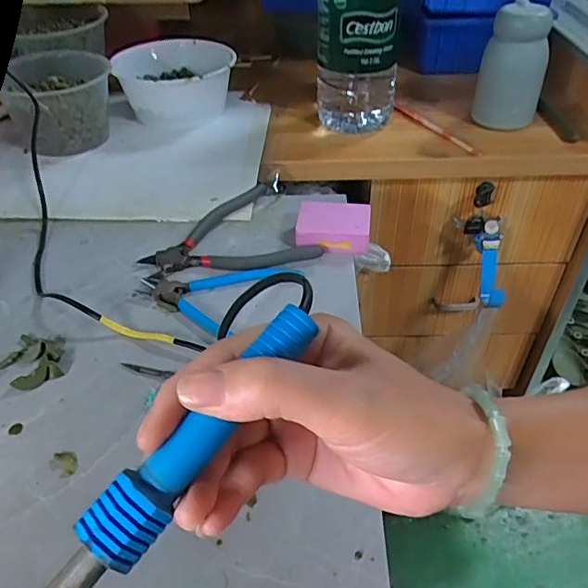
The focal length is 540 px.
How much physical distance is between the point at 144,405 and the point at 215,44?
627 millimetres

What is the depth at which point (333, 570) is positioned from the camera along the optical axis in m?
0.32

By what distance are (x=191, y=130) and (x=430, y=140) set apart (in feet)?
1.10

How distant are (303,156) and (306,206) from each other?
0.15 metres

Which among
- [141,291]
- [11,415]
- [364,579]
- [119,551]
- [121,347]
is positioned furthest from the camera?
[141,291]

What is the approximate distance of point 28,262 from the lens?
0.56 m

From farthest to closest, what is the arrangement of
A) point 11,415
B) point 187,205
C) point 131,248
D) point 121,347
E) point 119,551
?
point 187,205 > point 131,248 > point 121,347 > point 11,415 > point 119,551

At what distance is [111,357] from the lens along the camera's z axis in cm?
45.2

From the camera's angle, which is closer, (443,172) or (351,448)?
(351,448)

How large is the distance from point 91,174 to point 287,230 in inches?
10.49

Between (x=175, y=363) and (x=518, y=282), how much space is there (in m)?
0.60

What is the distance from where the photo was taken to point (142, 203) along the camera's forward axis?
63.2 centimetres

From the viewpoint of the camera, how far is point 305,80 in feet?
3.06

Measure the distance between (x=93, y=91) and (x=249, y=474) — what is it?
2.166ft

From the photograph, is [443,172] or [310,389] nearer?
[310,389]

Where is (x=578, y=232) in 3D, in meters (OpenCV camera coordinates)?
(0.408, -0.088, 0.768)

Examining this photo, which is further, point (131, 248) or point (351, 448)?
point (131, 248)

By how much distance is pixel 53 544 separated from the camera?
13.04 inches

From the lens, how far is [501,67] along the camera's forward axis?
76.5 centimetres

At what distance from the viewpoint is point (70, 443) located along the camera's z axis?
387mm

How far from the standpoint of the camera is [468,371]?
0.82 m

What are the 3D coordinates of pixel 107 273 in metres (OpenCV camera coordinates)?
(-0.188, -0.021, 0.538)

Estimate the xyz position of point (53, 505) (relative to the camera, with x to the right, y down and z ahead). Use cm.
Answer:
(-15.8, 13.9, 35.2)
